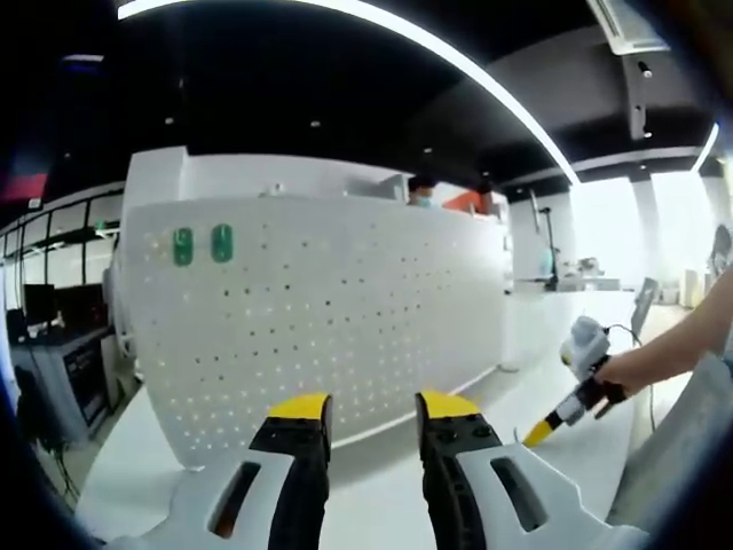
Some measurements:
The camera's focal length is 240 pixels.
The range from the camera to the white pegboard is 25.8 centimeters.
